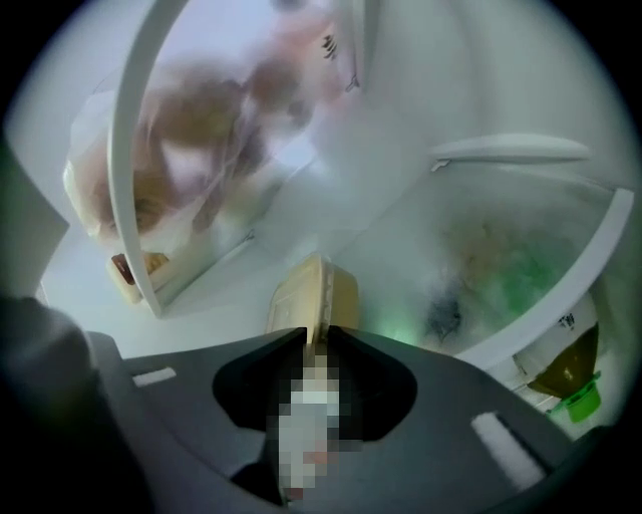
(1) Could you estimate how far the container near (316, 292) is from the camera?
Solution: ~4.7 in
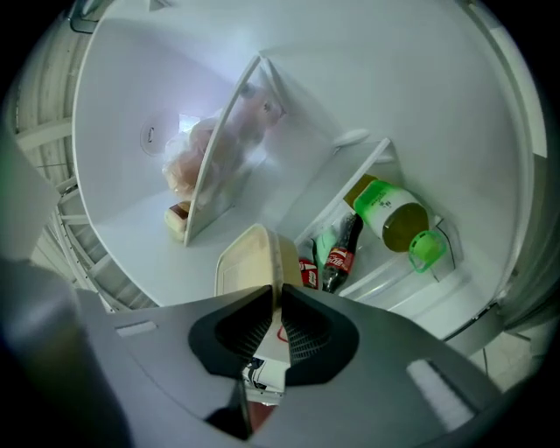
(2) Could you estimate how far the nearby cola bottle near (340, 256) is from the camera?
Solution: ~11.2 in
